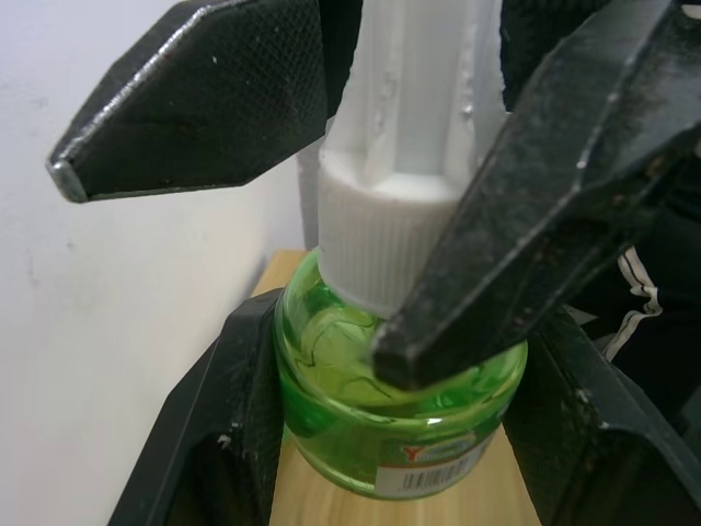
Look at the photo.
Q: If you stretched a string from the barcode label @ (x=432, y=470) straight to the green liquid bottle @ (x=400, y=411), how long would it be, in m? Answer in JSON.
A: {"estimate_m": 0.015}
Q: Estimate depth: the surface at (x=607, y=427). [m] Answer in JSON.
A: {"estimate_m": 0.054}
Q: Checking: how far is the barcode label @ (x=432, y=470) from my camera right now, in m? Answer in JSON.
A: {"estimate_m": 0.068}
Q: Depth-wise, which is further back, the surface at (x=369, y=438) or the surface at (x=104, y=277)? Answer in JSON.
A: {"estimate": "surface at (x=104, y=277)"}
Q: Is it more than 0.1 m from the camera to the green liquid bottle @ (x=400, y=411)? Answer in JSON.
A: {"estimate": false}
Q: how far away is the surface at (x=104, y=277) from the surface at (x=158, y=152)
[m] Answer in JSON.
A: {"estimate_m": 0.250}
